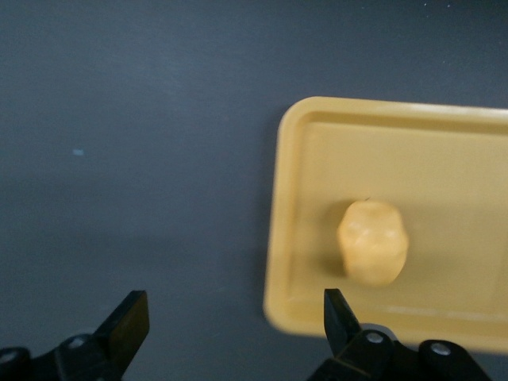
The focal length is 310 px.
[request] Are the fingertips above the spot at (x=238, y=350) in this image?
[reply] yes
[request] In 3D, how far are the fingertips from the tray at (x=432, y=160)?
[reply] ~285 millimeters
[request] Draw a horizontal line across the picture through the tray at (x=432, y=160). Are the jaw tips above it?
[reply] no
